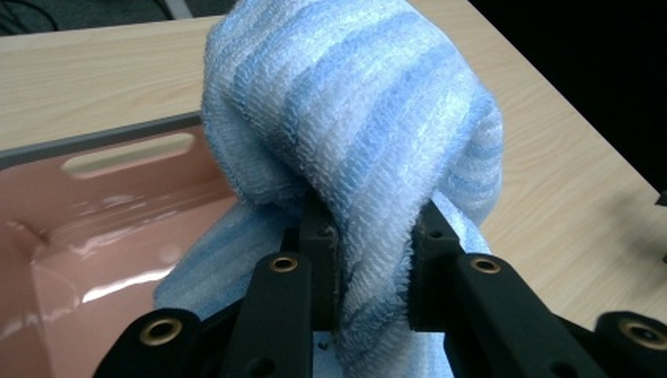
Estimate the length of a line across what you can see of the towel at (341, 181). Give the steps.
Physical size: about 10.9 cm
Edges: (216, 156), (488, 212)
Size in pixels = sqrt((488 - 216)^2 + (212 - 156)^2) = 278 px
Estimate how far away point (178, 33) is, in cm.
40.4
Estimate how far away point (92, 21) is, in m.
1.254
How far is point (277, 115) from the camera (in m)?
0.088
